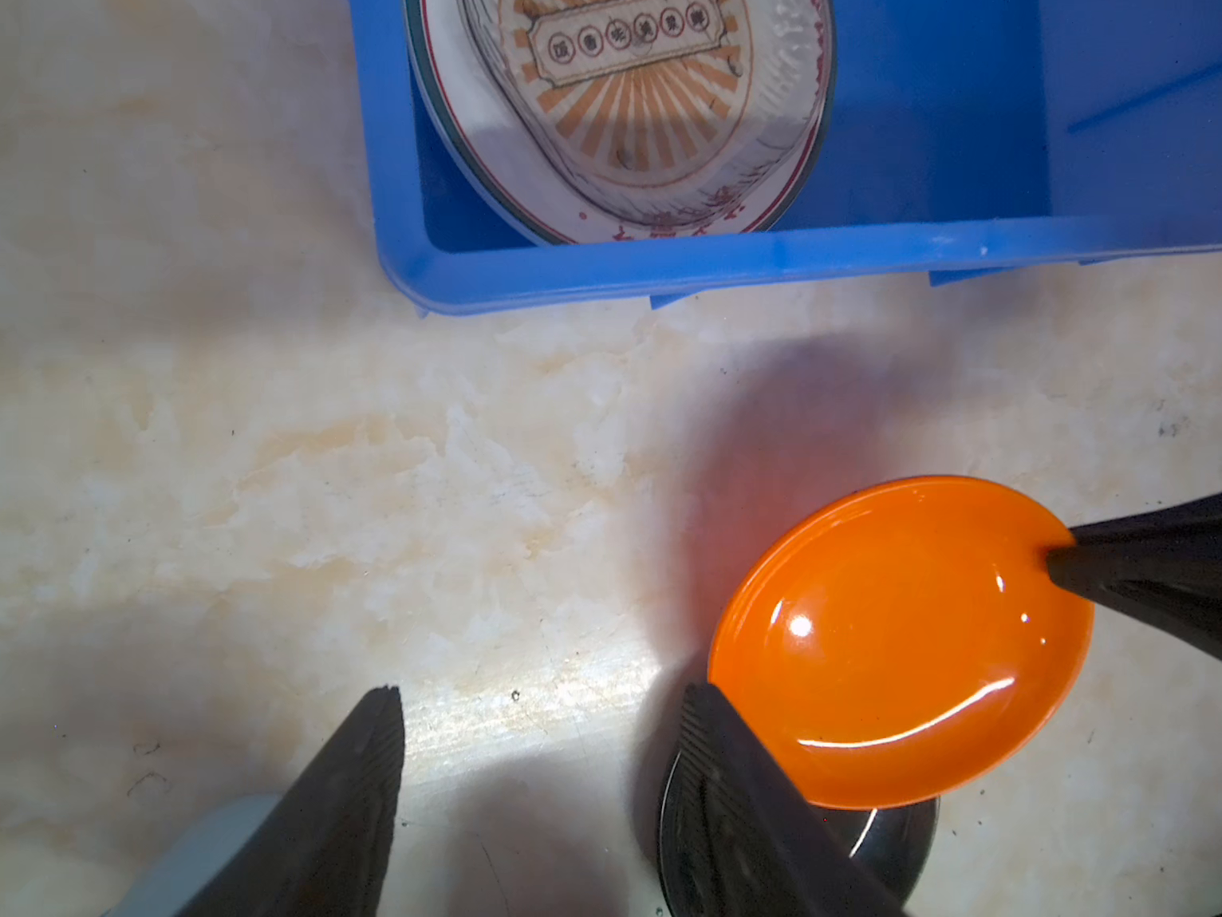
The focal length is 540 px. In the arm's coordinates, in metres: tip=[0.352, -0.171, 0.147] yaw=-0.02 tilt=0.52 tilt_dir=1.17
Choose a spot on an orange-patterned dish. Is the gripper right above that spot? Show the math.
Orange-patterned dish: at (627, 87)
Where the gripper would land: (461, 551)
Offset right in the image ≈ 0.067 m
Offset up in the image ≈ 0.180 m
Image right, in the arm's axes = (cos(yaw), sin(yaw)) = (cos(-0.02), sin(-0.02)) = (1.000, -0.020)
Image up, in the arm's axes = (-sin(yaw), cos(yaw)) = (0.020, 1.000)
Move = offset right × image right + offset up × image up = 0.067 × (1.000, -0.020) + 0.180 × (0.020, 1.000) = (0.071, 0.179) m
Goal = tip + move = (0.352, -0.171) + (0.071, 0.179) = (0.423, 0.008) m
Distance to move = √(0.071² + 0.179²) = 0.193 m
Lined up (within 0.02 m)? 0.193 ≥ 0.02, so no
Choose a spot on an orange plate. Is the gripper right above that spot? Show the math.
Orange plate: at (898, 649)
Where the gripper would land: (461, 551)
Offset right in the image ≈ 0.188 m
Offset up in the image ≈ -0.043 m
Image right, in the arm's axes = (cos(yaw), sin(yaw)) = (cos(-0.02), sin(-0.02)) = (1.000, -0.020)
Image up, in the arm's axes = (-sin(yaw), cos(yaw)) = (0.020, 1.000)
Move = offset right × image right + offset up × image up = 0.188 × (1.000, -0.020) + (-0.043) × (0.020, 1.000) = (0.187, -0.047) m
Goal = tip + move = (0.352, -0.171) + (0.187, -0.047) = (0.539, -0.218) m
Distance to move = √(0.187² + (-0.047)²) = 0.193 m
Lined up (within 0.02 m)? 0.193 ≥ 0.02, so no
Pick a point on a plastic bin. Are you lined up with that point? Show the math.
Plastic bin: at (1063, 116)
Where the gripper would land: (461, 551)
Offset right in the image ≈ 0.319 m
Offset up in the image ≈ 0.202 m
Image right, in the arm's axes = (cos(yaw), sin(yaw)) = (cos(-0.02), sin(-0.02)) = (1.000, -0.020)
Image up, in the arm's axes = (-sin(yaw), cos(yaw)) = (0.020, 1.000)
Move = offset right × image right + offset up × image up = 0.319 × (1.000, -0.020) + 0.202 × (0.020, 1.000) = (0.323, 0.196) m
Goal = tip + move = (0.352, -0.171) + (0.323, 0.196) = (0.675, 0.025) m
Distance to move = √(0.323² + 0.196²) = 0.378 m
Lined up (within 0.02 m)? 0.378 ≥ 0.02, so no
